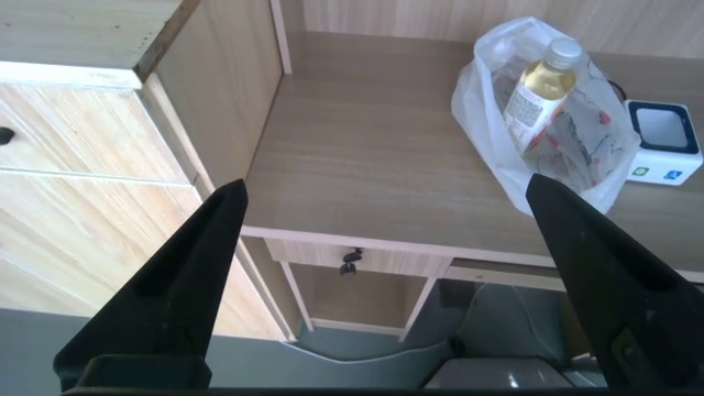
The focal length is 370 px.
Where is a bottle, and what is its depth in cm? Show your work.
Location: (548, 77)
Opposite edges: (519, 80), (561, 105)
Size in pixels = sqrt((561 - 519)^2 + (105 - 80)^2) = 49 px
Actual size: about 6.0 cm
Depth = focal length * actual size / size in pixels = 370 * 6.0 / 49 = 45.3 cm
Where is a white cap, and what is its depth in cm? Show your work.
Location: (563, 53)
Opposite edges: (548, 46), (578, 61)
Size in pixels = sqrt((578 - 548)^2 + (61 - 46)^2) = 34 px
Actual size: about 3.7 cm
Depth = focal length * actual size / size in pixels = 370 * 3.7 / 34 = 40.3 cm
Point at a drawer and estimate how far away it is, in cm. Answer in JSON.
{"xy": [389, 262], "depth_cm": 55.7}
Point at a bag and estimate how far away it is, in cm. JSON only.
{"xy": [583, 154], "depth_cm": 52.1}
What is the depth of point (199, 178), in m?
0.40
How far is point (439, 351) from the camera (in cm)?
103.5
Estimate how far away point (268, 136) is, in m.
0.57
